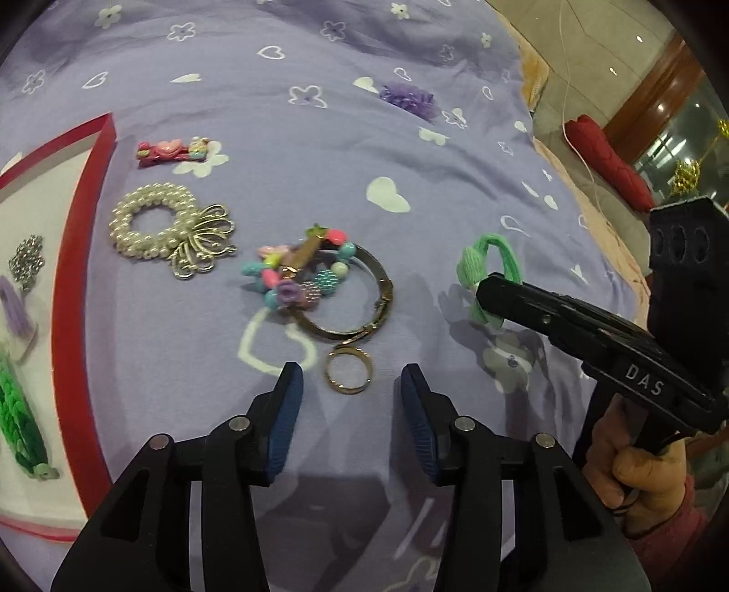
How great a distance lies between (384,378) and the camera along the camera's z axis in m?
0.13

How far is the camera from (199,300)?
0.13 metres

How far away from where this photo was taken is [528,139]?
53.7cm

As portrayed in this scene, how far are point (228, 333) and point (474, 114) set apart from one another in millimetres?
623

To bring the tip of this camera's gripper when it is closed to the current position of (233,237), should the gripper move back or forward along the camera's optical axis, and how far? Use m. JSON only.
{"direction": "forward", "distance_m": 0.020}

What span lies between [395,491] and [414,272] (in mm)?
130

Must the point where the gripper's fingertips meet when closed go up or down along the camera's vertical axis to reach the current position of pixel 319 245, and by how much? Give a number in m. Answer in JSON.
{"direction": "up", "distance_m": 0.064}

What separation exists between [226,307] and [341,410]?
2.94 inches

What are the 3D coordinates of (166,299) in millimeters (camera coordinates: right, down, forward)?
(-94, 0, 121)

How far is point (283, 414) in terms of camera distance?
0.285 feet

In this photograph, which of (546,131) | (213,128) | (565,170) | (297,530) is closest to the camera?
(297,530)

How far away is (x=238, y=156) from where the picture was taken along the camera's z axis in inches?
7.07

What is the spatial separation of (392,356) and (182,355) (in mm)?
103

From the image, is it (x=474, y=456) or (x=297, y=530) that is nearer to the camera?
(x=474, y=456)

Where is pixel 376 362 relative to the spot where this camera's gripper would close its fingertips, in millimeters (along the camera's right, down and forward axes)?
(12, -3, 7)

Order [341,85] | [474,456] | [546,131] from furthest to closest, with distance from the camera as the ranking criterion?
[546,131], [341,85], [474,456]

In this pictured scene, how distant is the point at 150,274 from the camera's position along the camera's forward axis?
0.405ft

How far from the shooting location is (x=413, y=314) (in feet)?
0.52

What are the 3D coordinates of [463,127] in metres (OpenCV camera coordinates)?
(0.171, -0.265, 0.349)

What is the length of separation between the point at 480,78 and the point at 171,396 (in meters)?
0.76

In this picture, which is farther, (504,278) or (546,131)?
(546,131)

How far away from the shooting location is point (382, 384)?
13.2 cm

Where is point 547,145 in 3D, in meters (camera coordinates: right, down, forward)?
(0.847, -0.670, 0.859)

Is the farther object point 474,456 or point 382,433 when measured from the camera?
point 382,433

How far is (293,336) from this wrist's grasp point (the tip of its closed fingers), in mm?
33

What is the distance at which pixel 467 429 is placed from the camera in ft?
0.23

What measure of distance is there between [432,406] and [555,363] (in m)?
0.16
